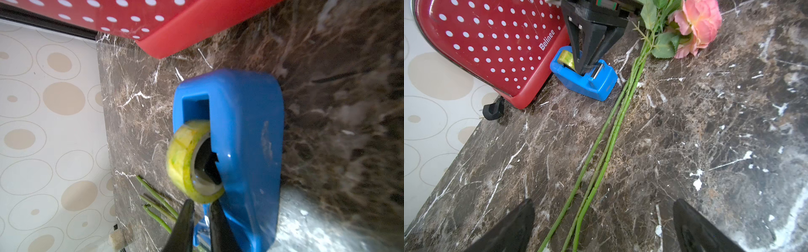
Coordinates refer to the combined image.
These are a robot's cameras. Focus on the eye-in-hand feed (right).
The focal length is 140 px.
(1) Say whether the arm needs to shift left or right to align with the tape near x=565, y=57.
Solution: Left.
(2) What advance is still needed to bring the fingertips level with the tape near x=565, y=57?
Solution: About 0.18 metres.
